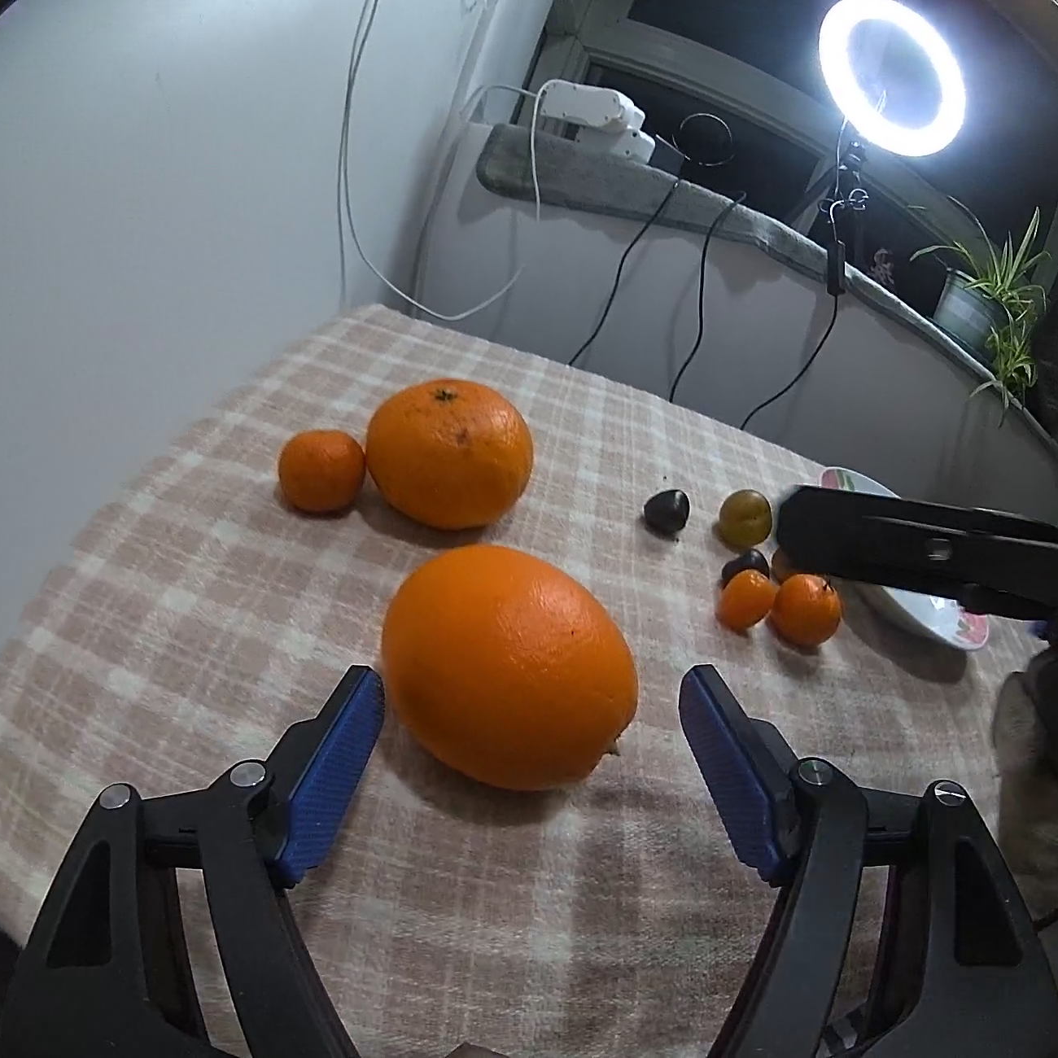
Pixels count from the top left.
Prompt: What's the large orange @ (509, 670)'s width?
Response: Just about 6.9 centimetres.

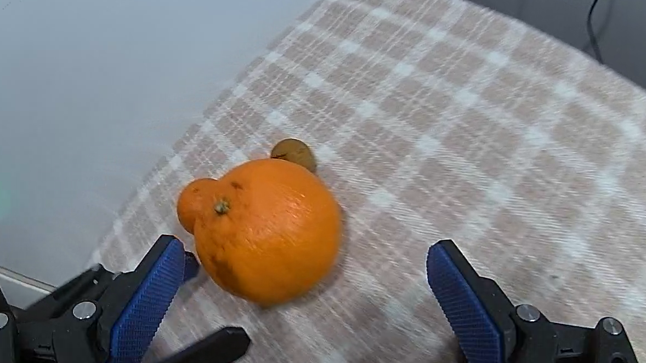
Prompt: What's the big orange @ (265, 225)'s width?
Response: Just about 6.9 centimetres.

